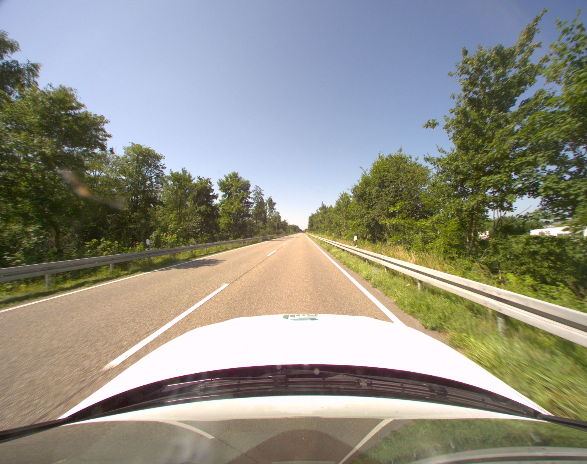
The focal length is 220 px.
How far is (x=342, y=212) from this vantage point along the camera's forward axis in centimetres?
3135

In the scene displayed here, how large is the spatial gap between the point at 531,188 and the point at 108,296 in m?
12.4

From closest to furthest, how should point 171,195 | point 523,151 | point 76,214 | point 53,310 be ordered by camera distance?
1. point 53,310
2. point 523,151
3. point 76,214
4. point 171,195

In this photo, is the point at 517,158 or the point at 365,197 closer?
the point at 517,158

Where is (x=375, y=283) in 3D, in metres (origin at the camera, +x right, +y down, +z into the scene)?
(2.13, 1.40, 5.98)

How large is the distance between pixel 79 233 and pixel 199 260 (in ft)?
82.9

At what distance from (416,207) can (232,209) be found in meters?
30.7

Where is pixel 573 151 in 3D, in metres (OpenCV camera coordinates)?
(7.77, -2.21, 6.19)

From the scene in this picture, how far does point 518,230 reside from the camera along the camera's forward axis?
7.98 metres

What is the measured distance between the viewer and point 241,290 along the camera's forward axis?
5841mm

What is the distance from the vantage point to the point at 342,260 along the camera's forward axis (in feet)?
35.8

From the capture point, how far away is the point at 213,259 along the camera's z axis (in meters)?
12.8

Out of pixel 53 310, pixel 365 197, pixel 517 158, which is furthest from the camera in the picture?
pixel 365 197

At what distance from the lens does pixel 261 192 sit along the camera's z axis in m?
61.2

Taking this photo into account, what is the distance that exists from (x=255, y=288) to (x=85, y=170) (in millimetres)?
11023

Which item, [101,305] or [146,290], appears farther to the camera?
[146,290]

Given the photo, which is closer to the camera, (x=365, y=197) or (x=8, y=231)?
(x=8, y=231)

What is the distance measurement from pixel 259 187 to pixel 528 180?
196 ft

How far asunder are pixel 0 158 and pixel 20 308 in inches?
338

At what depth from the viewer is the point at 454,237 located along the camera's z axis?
11767 mm

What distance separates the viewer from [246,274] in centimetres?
806

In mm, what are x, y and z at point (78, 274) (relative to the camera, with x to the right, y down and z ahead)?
(-8865, 1765, 8892)

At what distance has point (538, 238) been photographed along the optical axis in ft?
21.5
